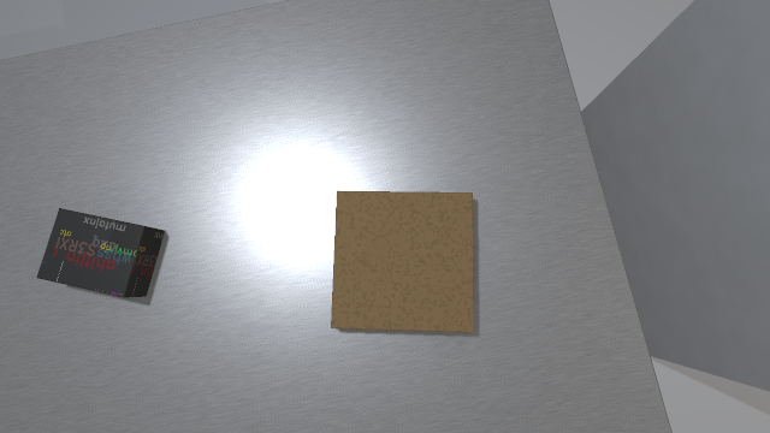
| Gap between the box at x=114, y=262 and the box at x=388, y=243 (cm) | 17.6 |
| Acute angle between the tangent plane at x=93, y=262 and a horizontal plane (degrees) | 0 |
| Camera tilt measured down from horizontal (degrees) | 80 |
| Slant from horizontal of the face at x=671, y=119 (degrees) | 90 |
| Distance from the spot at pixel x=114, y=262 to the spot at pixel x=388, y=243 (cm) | 25.1 |
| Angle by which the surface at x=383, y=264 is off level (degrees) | 0 |
